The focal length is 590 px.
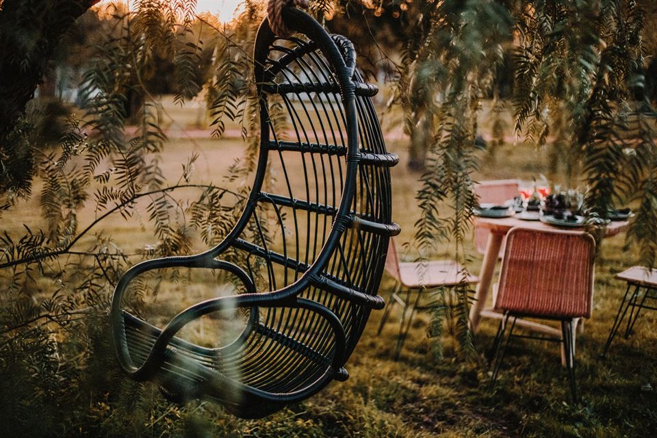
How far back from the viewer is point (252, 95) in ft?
4.65

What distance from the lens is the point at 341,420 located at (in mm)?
2582

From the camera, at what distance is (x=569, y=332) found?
9.78 feet

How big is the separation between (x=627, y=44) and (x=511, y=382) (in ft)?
7.91

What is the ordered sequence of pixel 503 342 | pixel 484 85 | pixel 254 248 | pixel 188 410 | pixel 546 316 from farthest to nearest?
pixel 503 342
pixel 546 316
pixel 188 410
pixel 254 248
pixel 484 85

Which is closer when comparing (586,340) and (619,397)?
(619,397)

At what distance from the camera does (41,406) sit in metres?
1.39

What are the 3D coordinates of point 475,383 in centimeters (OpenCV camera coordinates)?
(76, 85, 306)

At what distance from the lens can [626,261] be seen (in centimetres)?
500

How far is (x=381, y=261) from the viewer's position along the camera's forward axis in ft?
4.50

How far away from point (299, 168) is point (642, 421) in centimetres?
643

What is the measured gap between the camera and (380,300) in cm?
130

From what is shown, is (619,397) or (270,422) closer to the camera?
(270,422)

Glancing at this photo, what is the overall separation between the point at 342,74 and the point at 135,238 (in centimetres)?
453

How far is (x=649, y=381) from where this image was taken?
3.08 meters

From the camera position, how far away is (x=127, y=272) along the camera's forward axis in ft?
4.80

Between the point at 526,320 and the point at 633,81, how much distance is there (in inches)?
133

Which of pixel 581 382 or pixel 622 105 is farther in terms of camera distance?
pixel 581 382

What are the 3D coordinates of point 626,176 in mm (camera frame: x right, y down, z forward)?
(367, -52, 728)

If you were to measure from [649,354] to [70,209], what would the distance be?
3.19m

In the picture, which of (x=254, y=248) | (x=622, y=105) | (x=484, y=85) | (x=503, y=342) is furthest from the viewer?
(x=503, y=342)

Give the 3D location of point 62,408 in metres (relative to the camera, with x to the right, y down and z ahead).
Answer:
(-0.67, 0.48, 1.50)

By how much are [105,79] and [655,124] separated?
2.90ft
